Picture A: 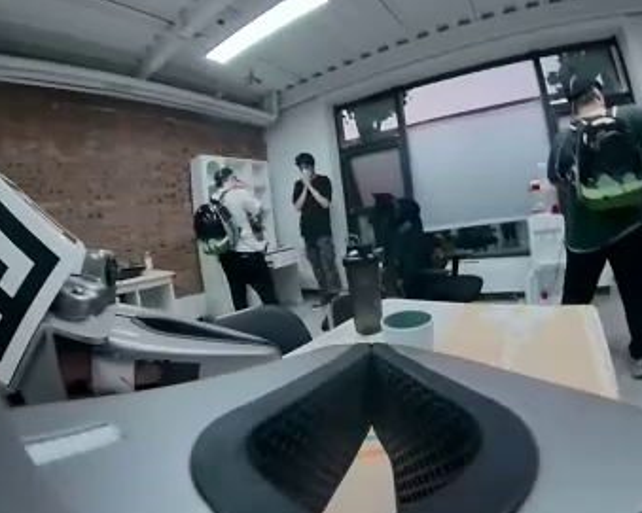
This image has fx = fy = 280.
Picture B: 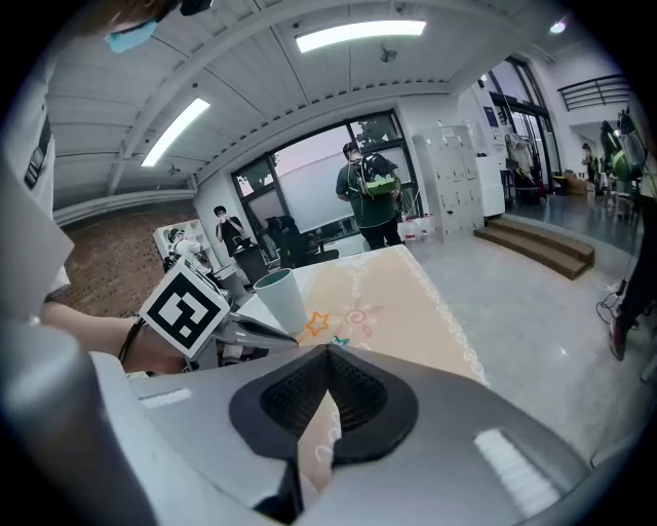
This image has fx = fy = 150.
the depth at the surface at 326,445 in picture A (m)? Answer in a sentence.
The depth of the surface at 326,445 in picture A is 0.10 m.
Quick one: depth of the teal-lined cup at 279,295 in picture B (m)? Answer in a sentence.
The camera depth at the teal-lined cup at 279,295 in picture B is 0.26 m.
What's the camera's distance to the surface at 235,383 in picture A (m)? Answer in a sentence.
The picture puts the surface at 235,383 in picture A at a depth of 0.10 m.
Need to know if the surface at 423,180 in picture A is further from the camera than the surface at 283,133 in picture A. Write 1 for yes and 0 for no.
0
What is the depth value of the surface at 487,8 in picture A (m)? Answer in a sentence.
Relative to the camera, the surface at 487,8 in picture A sits at a depth of 1.72 m.
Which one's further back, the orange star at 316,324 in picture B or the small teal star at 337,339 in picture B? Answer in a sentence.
Of the orange star at 316,324 in picture B and the small teal star at 337,339 in picture B, the one with the larger depth is the orange star.
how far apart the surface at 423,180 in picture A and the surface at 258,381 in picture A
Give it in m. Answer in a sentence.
Between the surface at 423,180 in picture A and the surface at 258,381 in picture A, the distance is 3.35 m.
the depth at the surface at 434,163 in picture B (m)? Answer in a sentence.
The range from the camera to the surface at 434,163 in picture B is 1.74 m.
